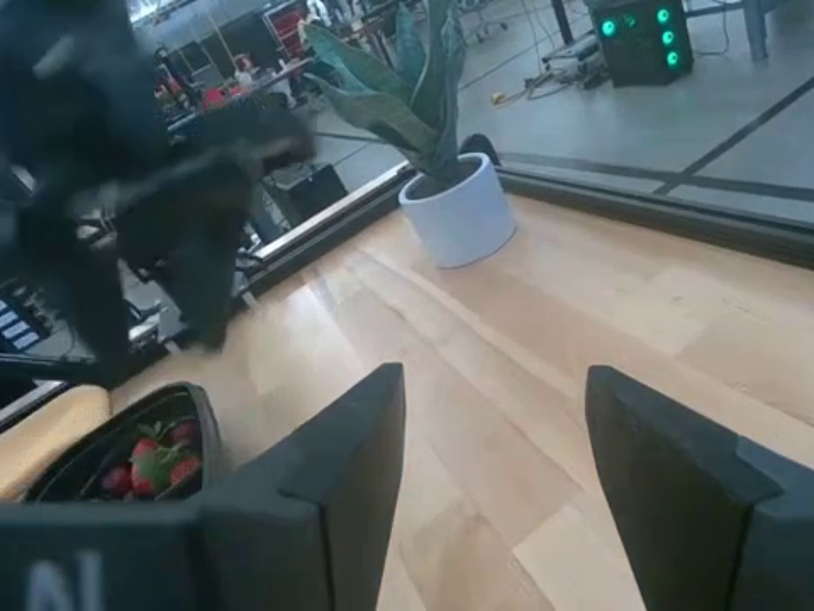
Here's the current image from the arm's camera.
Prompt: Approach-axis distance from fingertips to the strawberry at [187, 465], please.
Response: 236 mm.

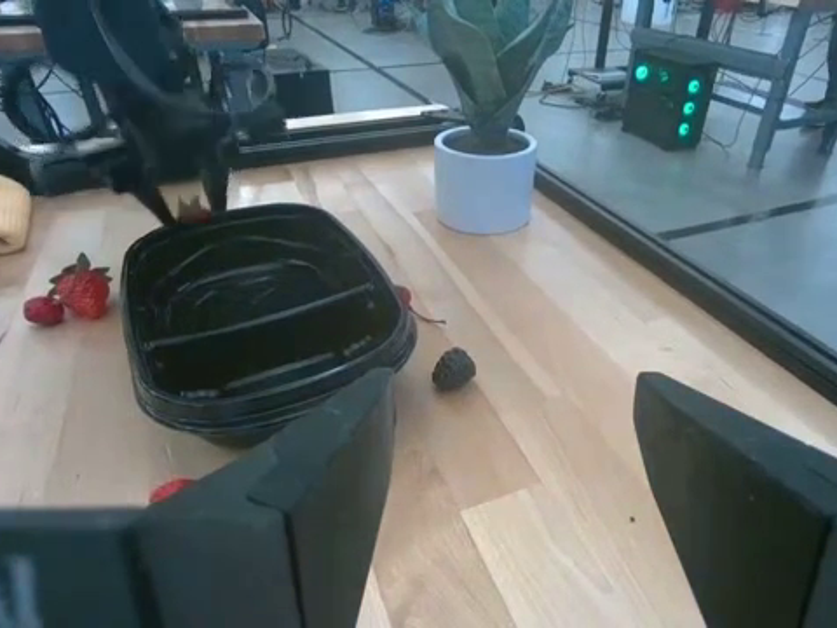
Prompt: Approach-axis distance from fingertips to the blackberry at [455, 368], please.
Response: 218 mm.

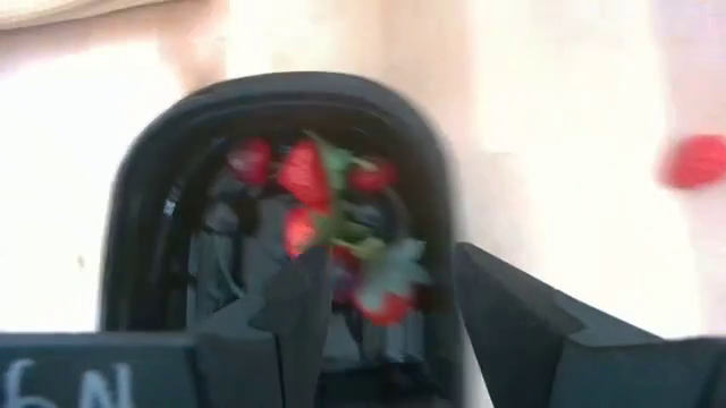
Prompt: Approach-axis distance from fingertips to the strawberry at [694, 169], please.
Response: 74 mm.

